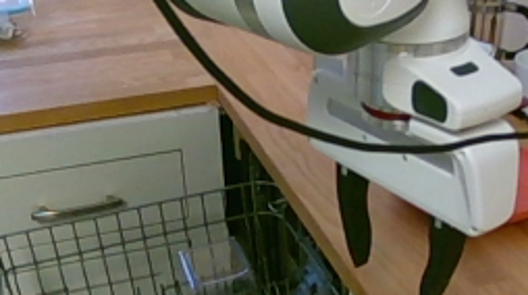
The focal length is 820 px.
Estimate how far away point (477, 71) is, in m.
0.552
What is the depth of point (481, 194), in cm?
55.3
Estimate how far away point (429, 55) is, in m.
0.549
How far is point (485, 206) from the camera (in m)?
0.560
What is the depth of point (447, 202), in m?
0.582
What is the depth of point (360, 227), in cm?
70.1
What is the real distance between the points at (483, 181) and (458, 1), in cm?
12.3
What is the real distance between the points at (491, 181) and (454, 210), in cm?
3.8
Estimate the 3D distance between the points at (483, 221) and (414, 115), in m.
0.088
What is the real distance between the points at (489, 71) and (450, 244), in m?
0.136
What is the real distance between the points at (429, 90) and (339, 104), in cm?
12.9
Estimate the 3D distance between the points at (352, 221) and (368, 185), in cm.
3.6
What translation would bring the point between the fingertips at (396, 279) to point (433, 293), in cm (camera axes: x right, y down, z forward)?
2.6, 1.0, -4.4
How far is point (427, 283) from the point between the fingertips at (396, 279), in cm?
5.5
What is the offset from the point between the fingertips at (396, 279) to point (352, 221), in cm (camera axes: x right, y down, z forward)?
-3.7, -5.0, 0.5
